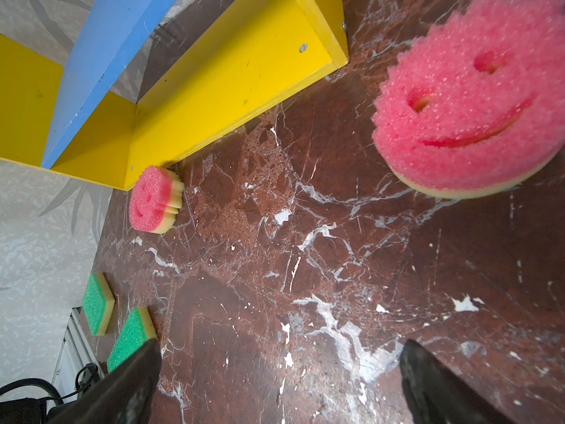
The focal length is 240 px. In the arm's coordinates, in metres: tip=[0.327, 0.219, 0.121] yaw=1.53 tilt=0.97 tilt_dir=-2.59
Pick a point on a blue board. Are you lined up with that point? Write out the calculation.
Blue board: at (120, 25)
Where the gripper would land if it went straight down: (369, 320)
Error right in the picture: about -0.149 m
Error up in the picture: about 0.239 m
Picture right, in the arm's axes = (cos(yaw), sin(yaw)) = (cos(1.53), sin(1.53)) = (0.041, 0.999)
Picture up, in the arm's axes = (-sin(yaw), cos(yaw)) = (-0.999, 0.041)
Move = error right * picture right + error up * picture up = -0.149 * (0.041, 0.999) + 0.239 * (-0.999, 0.041) = (-0.245, -0.139) m
Target = tip + move = (0.327, 0.219) + (-0.245, -0.139) = (0.082, 0.080) m
Length of the move = sqrt((-0.245)^2 + (-0.139)^2) = 0.282 m
Lined up (within 0.02 m)? 0.282 >= 0.02, so no
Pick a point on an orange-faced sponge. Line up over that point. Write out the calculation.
Orange-faced sponge: at (155, 205)
Where the gripper would land if it went straight down: (369, 320)
Error right in the picture: about -0.286 m
Error up in the picture: about 0.132 m
Picture right, in the arm's axes = (cos(yaw), sin(yaw)) = (cos(1.53), sin(1.53)) = (0.041, 0.999)
Picture up, in the arm's axes = (-sin(yaw), cos(yaw)) = (-0.999, 0.041)
Move = error right * picture right + error up * picture up = -0.286 * (0.041, 0.999) + 0.132 * (-0.999, 0.041) = (-0.144, -0.280) m
Target = tip + move = (0.327, 0.219) + (-0.144, -0.280) = (0.183, -0.061) m
Length of the move = sqrt((-0.144)^2 + (-0.280)^2) = 0.315 m
Lined up before the move (within 0.02 m)? 0.315 >= 0.02, so no
